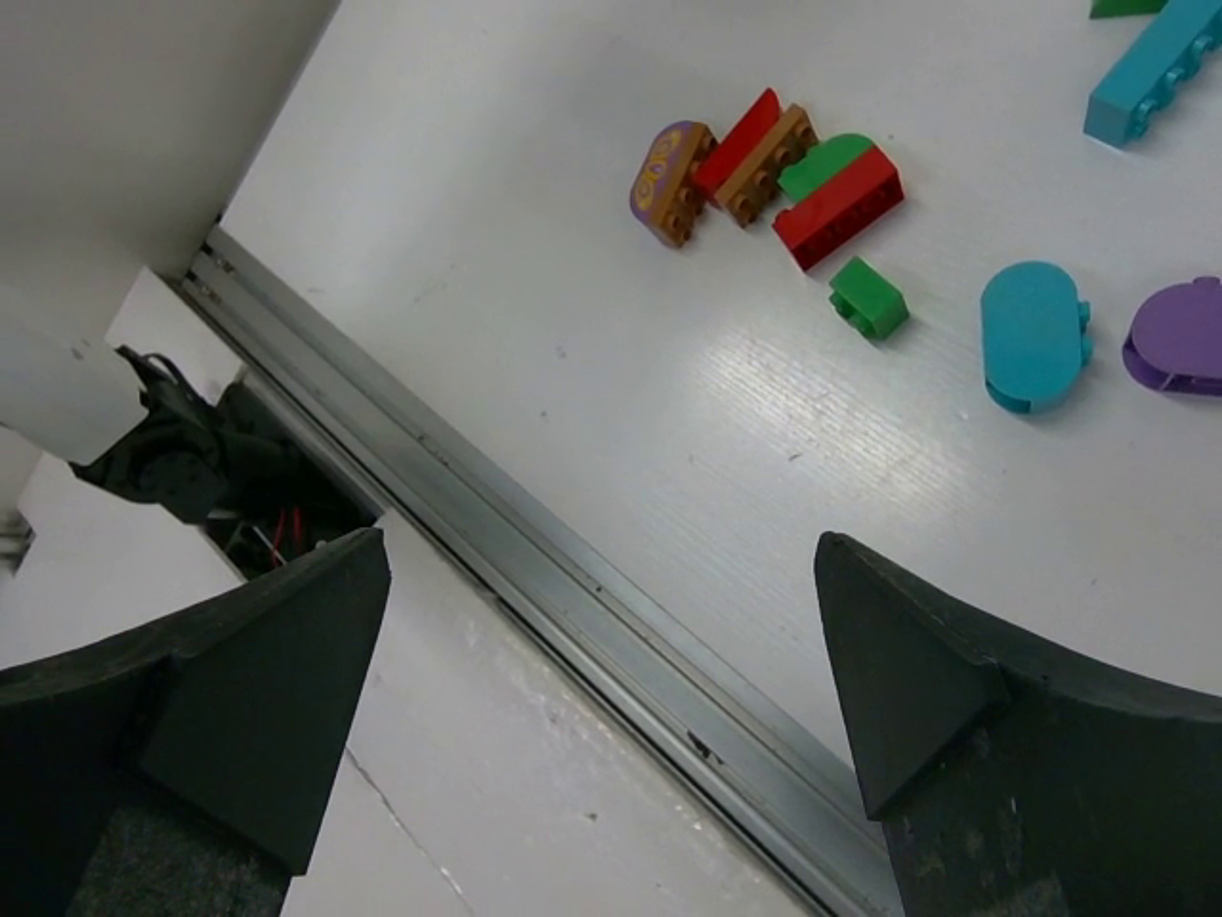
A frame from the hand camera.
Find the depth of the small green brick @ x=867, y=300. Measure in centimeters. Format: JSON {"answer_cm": 35.9}
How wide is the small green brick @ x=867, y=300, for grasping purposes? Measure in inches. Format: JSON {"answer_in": 1.1}
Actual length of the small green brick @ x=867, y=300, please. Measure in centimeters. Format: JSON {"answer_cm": 4.0}
